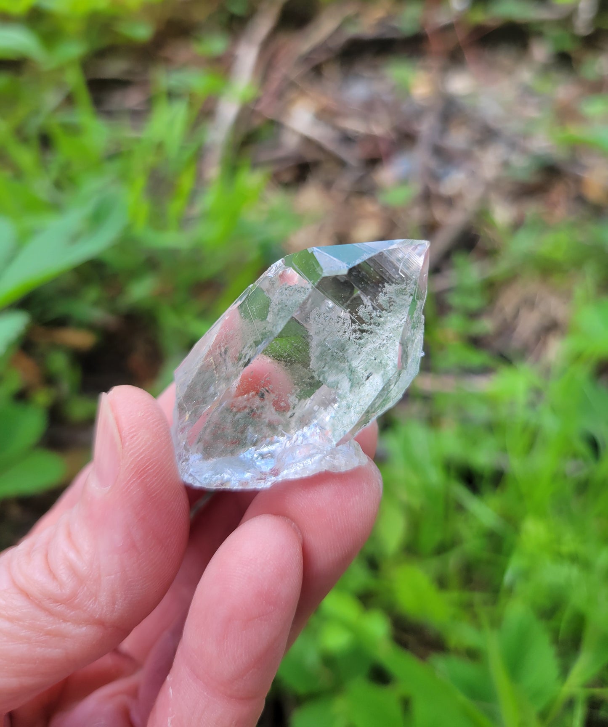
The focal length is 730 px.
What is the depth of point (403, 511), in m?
0.508
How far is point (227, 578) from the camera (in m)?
0.321
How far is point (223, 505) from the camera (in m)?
0.417
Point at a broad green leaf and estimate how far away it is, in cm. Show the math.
Location: (529, 656)
Edge pixels: (512, 606), (546, 705)
Size in the image = √((546 - 512)² + (705 - 606)²) = 105 px
True size ≈ 5.5 cm
Distance from the camera = focal length × true size / size in the image = 730 × 5.5 / 105 = 38.2 cm
